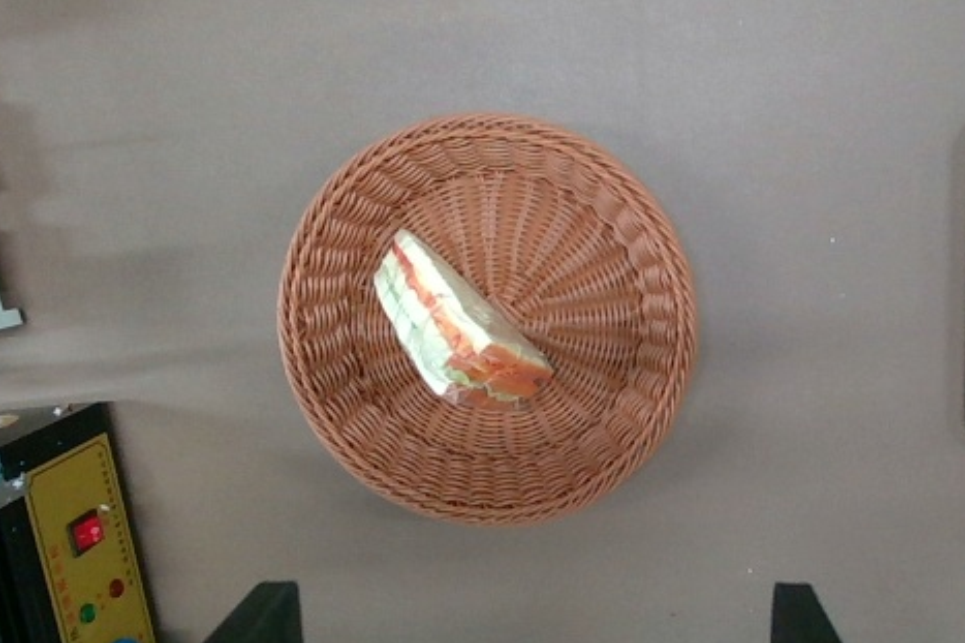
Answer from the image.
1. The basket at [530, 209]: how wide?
0.292 metres, roughly.
